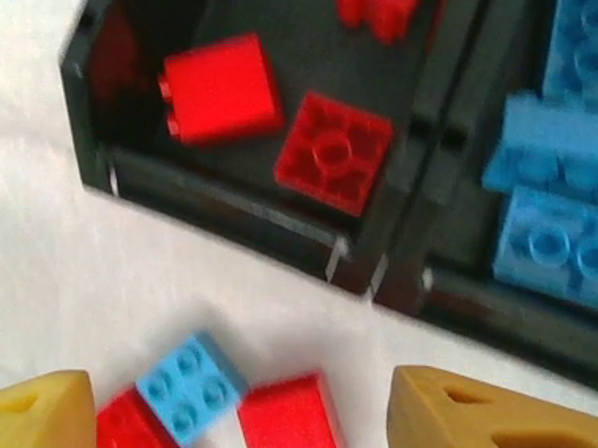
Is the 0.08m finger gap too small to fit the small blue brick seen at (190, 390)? no
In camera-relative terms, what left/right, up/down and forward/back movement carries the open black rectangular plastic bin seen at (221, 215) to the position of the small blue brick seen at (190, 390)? left: 0.013m; down: 0.070m; forward: 0.014m
